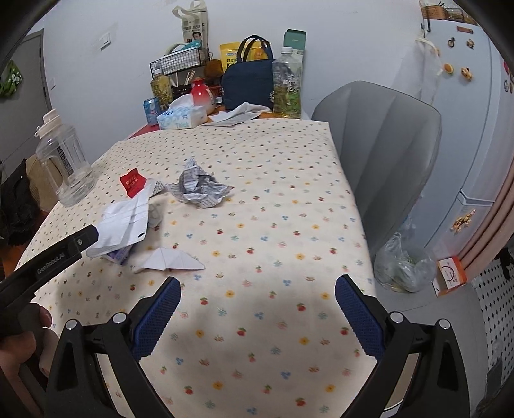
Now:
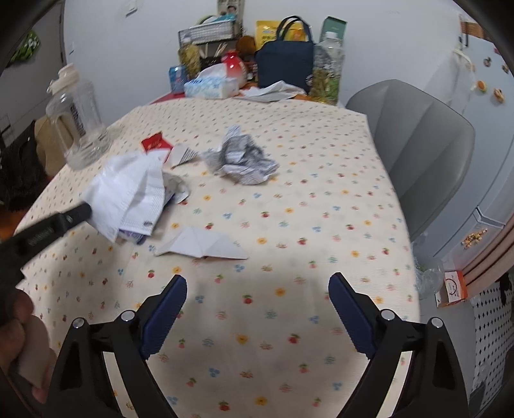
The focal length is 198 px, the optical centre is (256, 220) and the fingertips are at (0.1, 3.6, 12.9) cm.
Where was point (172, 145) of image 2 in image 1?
[146, 179]
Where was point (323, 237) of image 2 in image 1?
[269, 244]
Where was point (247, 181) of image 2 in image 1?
[205, 205]
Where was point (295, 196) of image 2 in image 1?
[247, 212]
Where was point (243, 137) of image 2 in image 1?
[194, 169]
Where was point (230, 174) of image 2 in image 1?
[190, 201]
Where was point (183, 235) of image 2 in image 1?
[154, 254]
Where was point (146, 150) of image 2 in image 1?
[125, 185]
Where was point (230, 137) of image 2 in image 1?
[184, 170]
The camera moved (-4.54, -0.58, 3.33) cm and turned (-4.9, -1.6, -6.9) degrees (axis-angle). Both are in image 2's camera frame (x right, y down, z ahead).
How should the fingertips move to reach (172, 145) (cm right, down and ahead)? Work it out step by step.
Same point in image 1: (146, 179)
Lens distortion: too large to triangulate
Estimated depth ≈ 27.8 cm
Right of the camera ≈ -13.4 cm
Down from the camera ≈ -11.9 cm
Offset = (right, down, depth) - fingertips = (-13.4, -11.9, 27.8) - (0.1, 3.6, 12.9) = (-13.5, -15.5, 14.9) cm
Would closing now pinch that exact spot? no
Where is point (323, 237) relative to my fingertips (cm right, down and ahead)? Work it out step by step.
Same point in image 1: (269, 244)
Lens distortion: small
Without the rotation = (269, 244) rotated by (4.9, 1.6, 6.9) degrees = (272, 229)
Parallax in x = 272 - 323 = -51 px
Pixels from centre = 272 - 256 = 16 px
Depth = (focal length · move right - pixels from centre · move ahead) / parallax = (198 · (-4.54) - 16 · 3.33) / (-51) = (-898.92 - 53.28) / (-51) = -952.2 / (-51) = 18.7 cm
Right of the camera ≈ 6.5 cm
Down from the camera ≈ 1.6 cm
Offset = (right, down, depth) - fingertips = (6.5, 1.6, 18.7) - (0.1, 3.6, 12.9) = (6.4, -2.0, 5.8) cm
Would closing now pinch that exact spot? no
